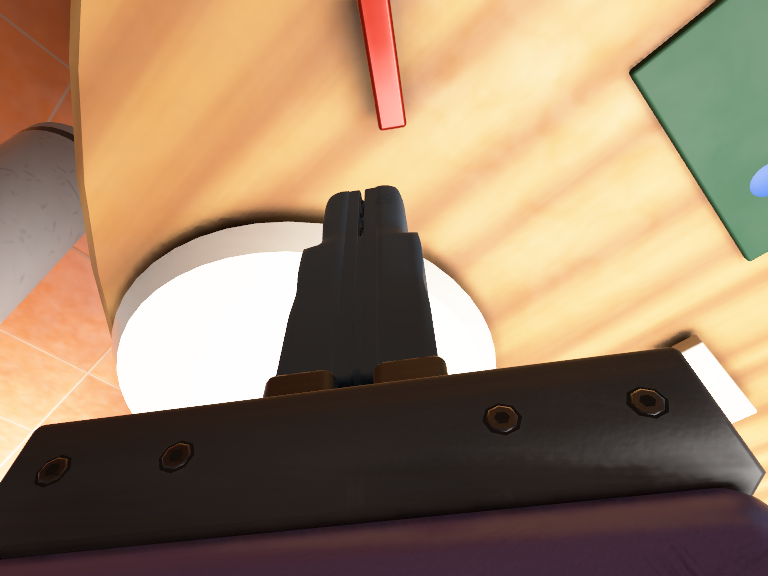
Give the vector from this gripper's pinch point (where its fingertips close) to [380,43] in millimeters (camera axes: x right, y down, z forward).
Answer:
(3, -89, 61)

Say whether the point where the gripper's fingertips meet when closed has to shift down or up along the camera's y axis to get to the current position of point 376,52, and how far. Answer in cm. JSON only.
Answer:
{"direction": "up", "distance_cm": 8.7}

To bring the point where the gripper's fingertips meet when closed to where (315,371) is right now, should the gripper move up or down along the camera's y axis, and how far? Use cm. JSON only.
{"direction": "down", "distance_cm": 3.4}

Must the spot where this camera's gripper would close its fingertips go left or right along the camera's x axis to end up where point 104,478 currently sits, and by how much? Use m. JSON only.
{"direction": "left", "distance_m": 0.033}

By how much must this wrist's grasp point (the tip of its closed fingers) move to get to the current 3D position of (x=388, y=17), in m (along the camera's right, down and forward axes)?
(0.006, -0.098, 0.055)

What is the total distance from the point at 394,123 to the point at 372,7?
50 millimetres

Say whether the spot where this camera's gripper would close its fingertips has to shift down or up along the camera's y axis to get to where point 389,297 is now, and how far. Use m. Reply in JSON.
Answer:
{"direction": "down", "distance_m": 0.021}

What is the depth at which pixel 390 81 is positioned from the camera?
0.223 meters

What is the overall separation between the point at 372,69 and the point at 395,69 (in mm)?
11

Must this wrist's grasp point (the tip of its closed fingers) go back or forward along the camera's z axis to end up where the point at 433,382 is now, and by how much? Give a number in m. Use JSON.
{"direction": "back", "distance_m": 0.085}

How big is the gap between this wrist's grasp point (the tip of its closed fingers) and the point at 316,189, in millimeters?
136

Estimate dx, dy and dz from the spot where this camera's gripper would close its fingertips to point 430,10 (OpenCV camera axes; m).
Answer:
(0.026, -0.110, 0.072)

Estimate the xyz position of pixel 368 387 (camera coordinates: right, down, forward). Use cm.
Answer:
(-0.2, 1.4, 6.9)

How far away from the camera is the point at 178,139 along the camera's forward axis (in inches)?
10.23

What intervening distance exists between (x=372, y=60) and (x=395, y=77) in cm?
1.3

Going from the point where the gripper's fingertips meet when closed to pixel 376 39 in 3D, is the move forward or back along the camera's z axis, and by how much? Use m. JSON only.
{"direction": "forward", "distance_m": 0.060}

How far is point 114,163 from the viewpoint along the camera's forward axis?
10.53 inches

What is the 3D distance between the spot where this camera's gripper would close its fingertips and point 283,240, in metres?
0.132

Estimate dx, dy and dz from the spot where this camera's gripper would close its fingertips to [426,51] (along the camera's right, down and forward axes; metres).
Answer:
(0.025, -0.096, 0.083)

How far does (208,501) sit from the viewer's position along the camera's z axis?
5.8 cm
